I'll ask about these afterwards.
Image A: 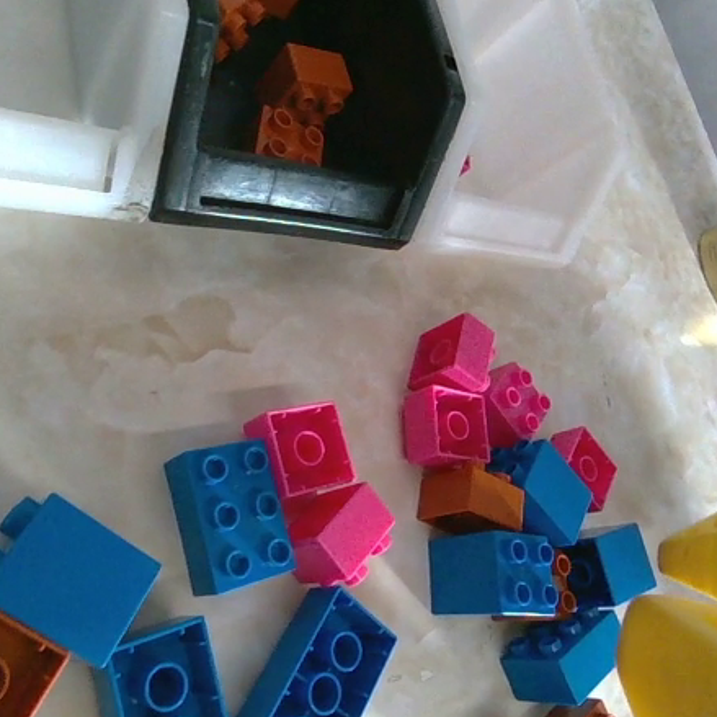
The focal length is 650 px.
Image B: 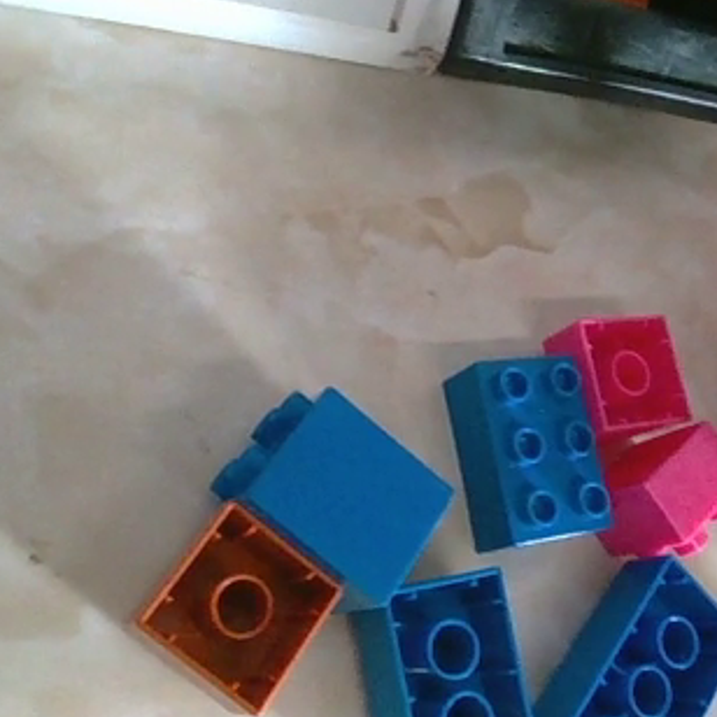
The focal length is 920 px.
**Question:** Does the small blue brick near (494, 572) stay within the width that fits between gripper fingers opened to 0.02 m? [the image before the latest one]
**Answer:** No.

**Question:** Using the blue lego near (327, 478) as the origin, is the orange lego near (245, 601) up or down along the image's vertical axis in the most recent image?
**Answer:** down

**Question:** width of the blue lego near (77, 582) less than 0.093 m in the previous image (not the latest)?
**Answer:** Yes.

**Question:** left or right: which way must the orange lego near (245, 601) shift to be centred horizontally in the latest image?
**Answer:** right

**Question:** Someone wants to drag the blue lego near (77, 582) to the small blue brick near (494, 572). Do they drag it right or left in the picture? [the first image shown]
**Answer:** right

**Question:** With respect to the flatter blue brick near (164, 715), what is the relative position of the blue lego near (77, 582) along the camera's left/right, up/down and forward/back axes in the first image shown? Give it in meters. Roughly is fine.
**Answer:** 0.02 left, 0.04 up, 0.01 back

